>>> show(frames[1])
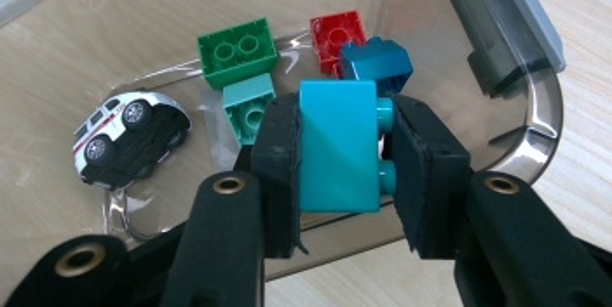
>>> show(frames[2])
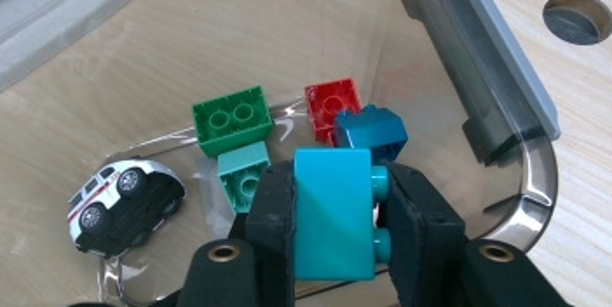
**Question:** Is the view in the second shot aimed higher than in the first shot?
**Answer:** yes

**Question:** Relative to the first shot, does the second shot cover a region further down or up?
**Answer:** up

